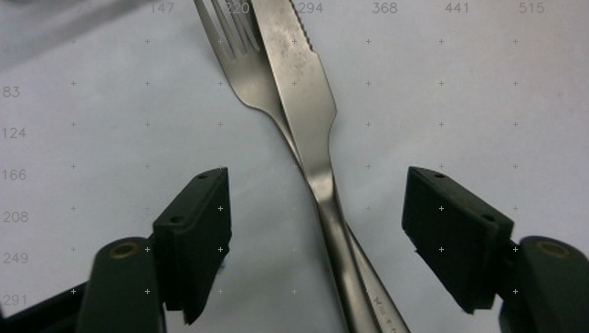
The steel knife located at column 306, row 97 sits one hundred thirty millimetres from the camera.
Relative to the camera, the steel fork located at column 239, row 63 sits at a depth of one hundred thirty-two millimetres.
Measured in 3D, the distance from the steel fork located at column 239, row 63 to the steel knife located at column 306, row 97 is thirty-three millimetres.
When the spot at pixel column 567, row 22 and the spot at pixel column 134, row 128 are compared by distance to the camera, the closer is the spot at pixel column 134, row 128.
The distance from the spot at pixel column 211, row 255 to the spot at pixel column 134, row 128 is seventy-seven millimetres.
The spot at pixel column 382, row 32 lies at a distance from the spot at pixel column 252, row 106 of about seventy-one millimetres.
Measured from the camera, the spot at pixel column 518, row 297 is sixty-one millimetres away.
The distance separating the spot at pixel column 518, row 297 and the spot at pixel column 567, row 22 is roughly one hundred sixty-five millimetres.
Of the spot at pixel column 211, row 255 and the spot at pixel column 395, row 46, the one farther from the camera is the spot at pixel column 395, row 46.
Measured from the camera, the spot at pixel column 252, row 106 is one hundred thirty-two millimetres away.
